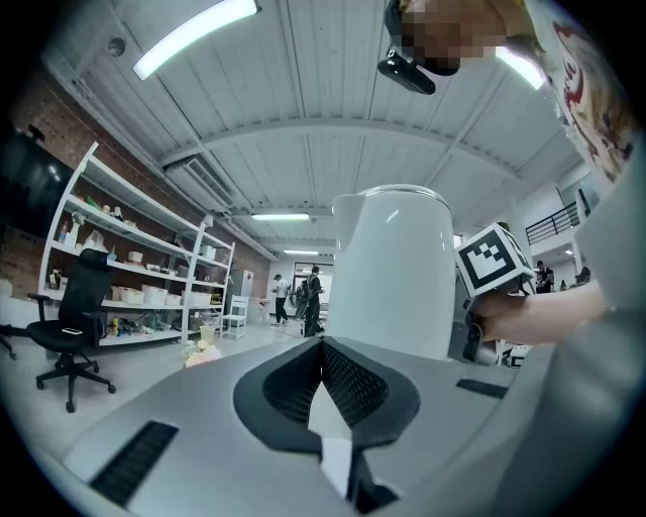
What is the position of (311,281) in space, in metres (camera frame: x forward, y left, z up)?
(3.206, 0.283, -0.454)

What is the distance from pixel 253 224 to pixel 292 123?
3503 millimetres

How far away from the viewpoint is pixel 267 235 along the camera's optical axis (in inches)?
203.70

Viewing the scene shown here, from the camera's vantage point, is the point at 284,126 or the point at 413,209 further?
the point at 284,126

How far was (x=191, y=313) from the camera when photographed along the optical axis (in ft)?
6.678

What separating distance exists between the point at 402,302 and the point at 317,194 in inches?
122.39

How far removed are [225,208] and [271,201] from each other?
999 mm

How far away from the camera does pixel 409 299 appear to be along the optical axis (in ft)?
0.406

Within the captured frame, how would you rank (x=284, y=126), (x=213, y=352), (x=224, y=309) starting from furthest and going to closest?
(x=224, y=309), (x=284, y=126), (x=213, y=352)

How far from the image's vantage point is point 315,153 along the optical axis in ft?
6.549

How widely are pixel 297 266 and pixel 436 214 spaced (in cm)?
574.9

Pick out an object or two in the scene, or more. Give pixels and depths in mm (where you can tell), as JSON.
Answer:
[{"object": "black office swivel chair", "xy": [69, 325]}, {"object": "tall white plastic electric kettle", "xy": [392, 271], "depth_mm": 130}]

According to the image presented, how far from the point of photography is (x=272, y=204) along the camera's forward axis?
331.0cm

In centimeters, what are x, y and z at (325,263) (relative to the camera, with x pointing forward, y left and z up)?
(552.6, -2.5, -11.9)

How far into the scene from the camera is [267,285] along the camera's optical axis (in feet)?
19.784

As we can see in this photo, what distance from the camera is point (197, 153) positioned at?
1658 millimetres

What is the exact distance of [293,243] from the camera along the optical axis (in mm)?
5238

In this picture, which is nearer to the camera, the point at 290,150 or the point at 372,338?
the point at 372,338
